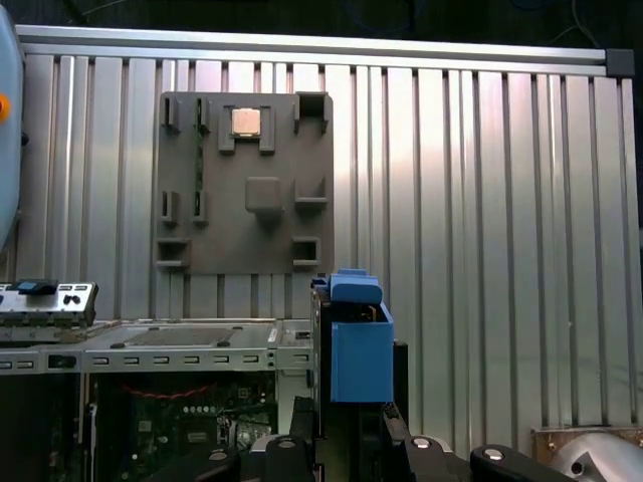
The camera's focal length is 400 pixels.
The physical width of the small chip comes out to 1.3 inches.
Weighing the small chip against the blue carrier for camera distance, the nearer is the blue carrier.
